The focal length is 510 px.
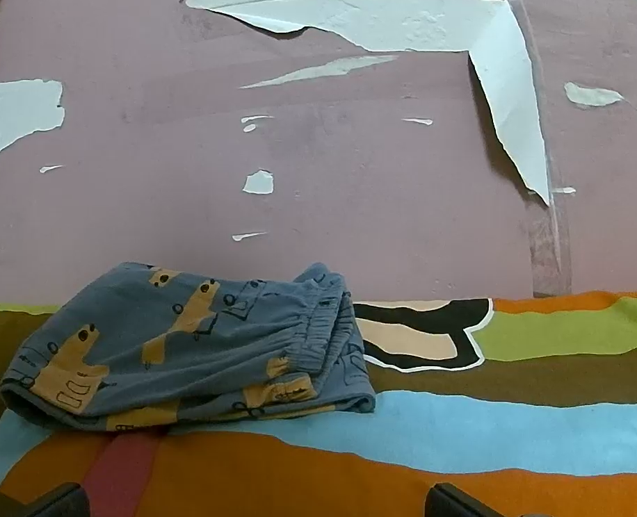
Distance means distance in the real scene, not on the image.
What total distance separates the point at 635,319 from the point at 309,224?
30.1 cm

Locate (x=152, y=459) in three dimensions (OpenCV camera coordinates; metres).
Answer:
(-0.085, 0.102, 0.247)

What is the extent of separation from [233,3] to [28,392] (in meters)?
0.373

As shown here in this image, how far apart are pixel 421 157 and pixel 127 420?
334 millimetres

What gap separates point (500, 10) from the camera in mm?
429

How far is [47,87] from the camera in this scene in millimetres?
465

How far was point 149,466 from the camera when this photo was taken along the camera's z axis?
0.243 metres

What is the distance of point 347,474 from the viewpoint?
240 mm

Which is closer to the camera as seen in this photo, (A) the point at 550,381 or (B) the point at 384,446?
(B) the point at 384,446

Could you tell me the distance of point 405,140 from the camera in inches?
18.27

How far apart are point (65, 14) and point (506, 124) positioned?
16.84 inches

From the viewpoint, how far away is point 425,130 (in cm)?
46.1

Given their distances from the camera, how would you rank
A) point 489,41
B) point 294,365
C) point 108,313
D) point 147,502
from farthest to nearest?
point 489,41 → point 108,313 → point 294,365 → point 147,502

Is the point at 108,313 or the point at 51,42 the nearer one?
the point at 108,313

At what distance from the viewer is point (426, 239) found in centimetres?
48.2

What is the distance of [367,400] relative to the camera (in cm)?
29.0

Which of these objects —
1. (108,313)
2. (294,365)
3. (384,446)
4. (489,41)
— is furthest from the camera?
(489,41)

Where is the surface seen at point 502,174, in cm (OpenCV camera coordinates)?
(16.9, -8.3, 46.4)

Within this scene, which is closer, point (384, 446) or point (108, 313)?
point (384, 446)

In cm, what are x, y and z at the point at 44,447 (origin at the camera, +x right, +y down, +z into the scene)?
(-15.4, 10.2, 25.3)

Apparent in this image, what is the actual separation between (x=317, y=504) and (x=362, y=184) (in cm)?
31.4

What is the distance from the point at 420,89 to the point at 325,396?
0.296m

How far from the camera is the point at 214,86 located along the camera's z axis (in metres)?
0.462
